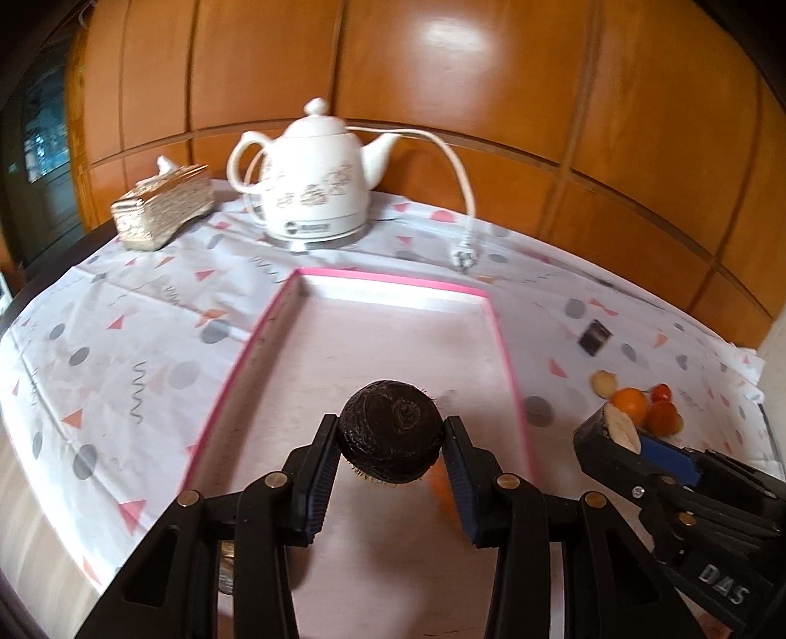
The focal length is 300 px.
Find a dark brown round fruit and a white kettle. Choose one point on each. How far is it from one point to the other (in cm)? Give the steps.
Dark brown round fruit: pixel (391, 433), depth ≈ 10.4 cm
White kettle: pixel (315, 185), depth ≈ 30.5 cm
Offset across the image ≈ 22.9 cm
Depth offset = 30.5 - 10.4 = 20.1 cm
Total distance = sqrt(offset across the image^2 + depth offset^2) = sqrt(22.9^2 + 20.1^2) = 30.5 cm
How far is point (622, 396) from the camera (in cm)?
21.3
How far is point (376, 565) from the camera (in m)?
0.126
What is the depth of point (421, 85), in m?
0.325
